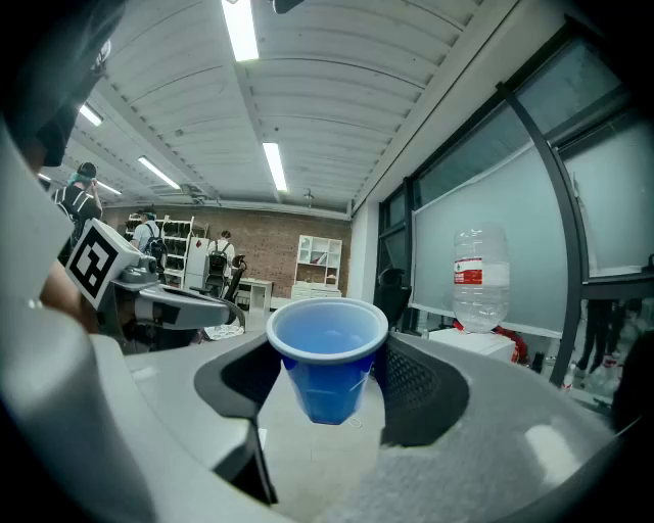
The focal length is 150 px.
Estimate the camera's range to the spot at (228,172). Use m. Leave out the unit.
Answer:
2.44
Estimate the camera's range to the spot at (323,117). Use m. Leave out the unit.
Answer:
1.43
Estimate the camera's range to the spot at (262,164). Use m. Leave out the unit.
Answer:
2.22
Estimate the camera's range to the spot at (228,137). Use m. Leave out the unit.
Answer:
1.63
